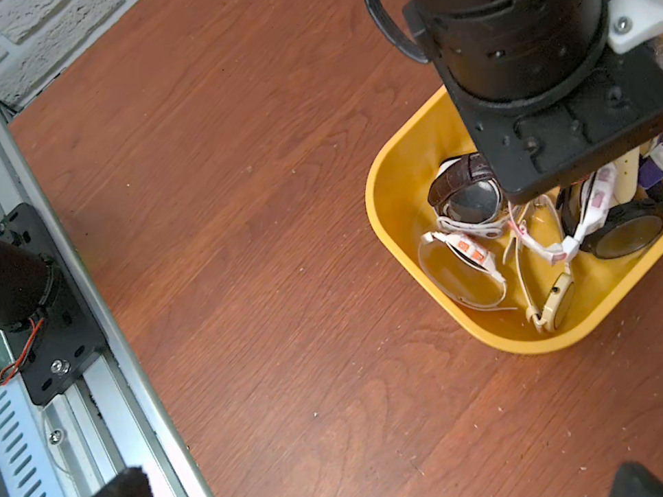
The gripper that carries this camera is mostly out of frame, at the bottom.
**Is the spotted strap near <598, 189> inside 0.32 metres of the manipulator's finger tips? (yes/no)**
Yes

